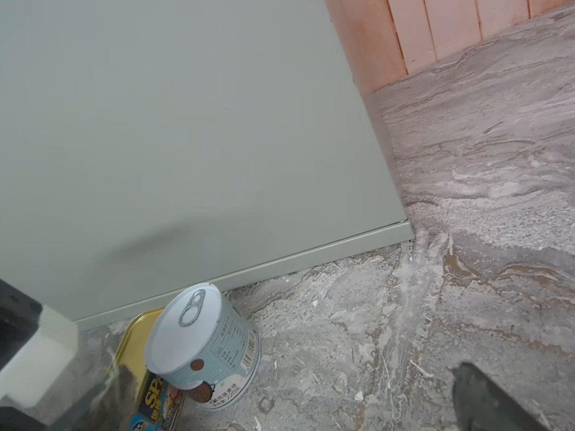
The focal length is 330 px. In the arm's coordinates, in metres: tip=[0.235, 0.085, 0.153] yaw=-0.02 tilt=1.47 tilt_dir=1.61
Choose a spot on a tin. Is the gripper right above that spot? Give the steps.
Tin: pixel (154, 404)
Where the gripper would land: below the picture
Offset right in the picture ≈ -0.184 m
Offset up in the picture ≈ 0.082 m
Picture right, in the arm's axes = (cos(yaw), sin(yaw)) = (cos(-0.02), sin(-0.02)) = (1.000, -0.020)
Picture up, in the arm's axes = (-sin(yaw), cos(yaw)) = (0.020, 1.000)
Move = offset right · picture right + offset up · picture up = -0.184 · (1.000, -0.020) + 0.082 · (0.020, 1.000) = (-0.182, 0.086) m
Goal = tip + move = (0.235, 0.085) + (-0.182, 0.086) = (0.053, 0.171) m
Distance to move = √((-0.182)² + 0.086²) = 0.201 m
Lined up (within 0.02 m)? 0.201 ≥ 0.02, so no
